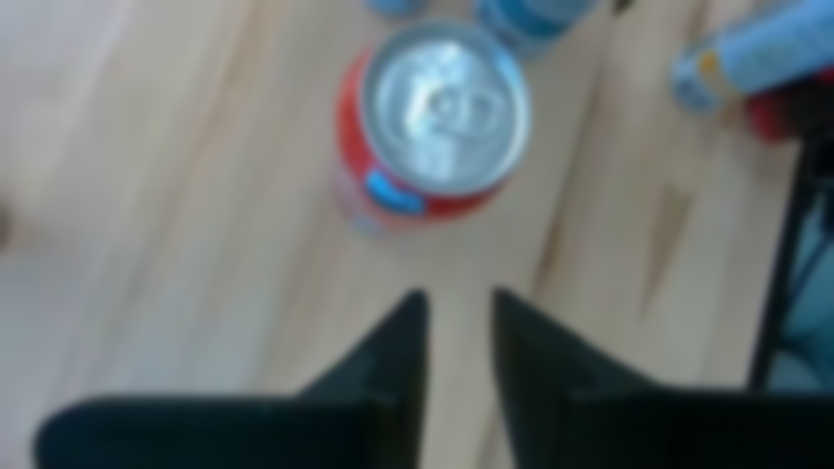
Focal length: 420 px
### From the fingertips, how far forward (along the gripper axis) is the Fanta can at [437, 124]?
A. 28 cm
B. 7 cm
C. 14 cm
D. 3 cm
D

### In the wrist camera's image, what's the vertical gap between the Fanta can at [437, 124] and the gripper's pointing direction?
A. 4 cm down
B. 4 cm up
B

